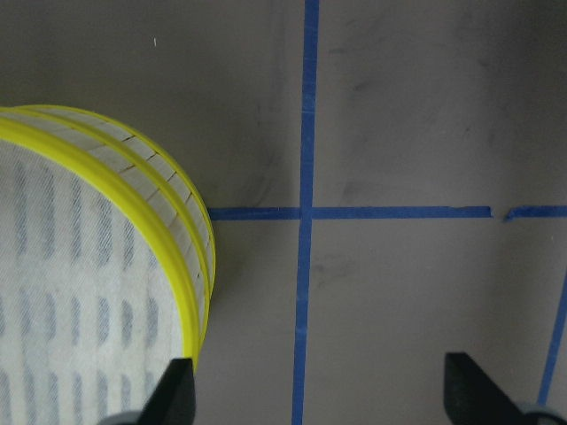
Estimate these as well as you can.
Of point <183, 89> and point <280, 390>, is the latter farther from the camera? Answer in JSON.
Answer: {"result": true}
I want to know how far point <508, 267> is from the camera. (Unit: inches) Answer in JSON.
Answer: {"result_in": 13.7}
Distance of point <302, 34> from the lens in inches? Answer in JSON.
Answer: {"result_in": 11.2}
